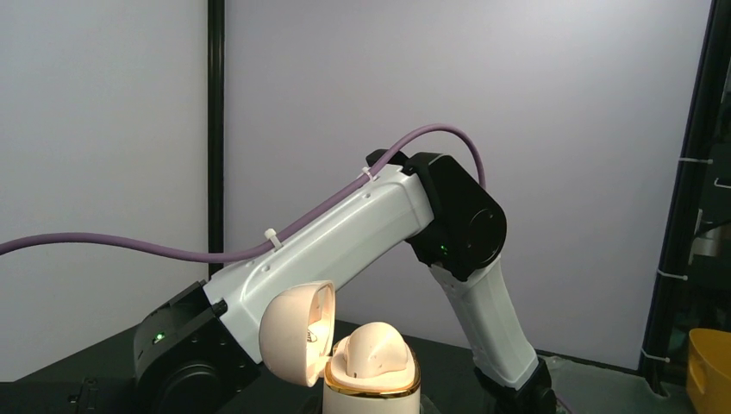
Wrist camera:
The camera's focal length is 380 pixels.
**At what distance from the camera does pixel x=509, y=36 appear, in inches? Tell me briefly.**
In this image, the depth of pixel x=509, y=36 is roughly 28.3 inches.

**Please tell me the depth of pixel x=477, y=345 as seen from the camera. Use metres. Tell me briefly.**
The distance from the camera to pixel x=477, y=345 is 0.416 metres.

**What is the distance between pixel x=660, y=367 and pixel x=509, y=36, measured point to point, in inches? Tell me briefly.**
Straight-line distance, pixel x=660, y=367 to pixel x=509, y=36: 27.0 inches.

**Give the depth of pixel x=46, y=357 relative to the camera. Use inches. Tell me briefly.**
Along the camera's viewing axis, pixel x=46, y=357 is 25.6 inches out.

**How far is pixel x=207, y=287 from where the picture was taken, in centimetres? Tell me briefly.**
Along the camera's viewing axis, pixel x=207, y=287 is 26.4 centimetres out.

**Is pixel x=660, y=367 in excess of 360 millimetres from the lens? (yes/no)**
Yes

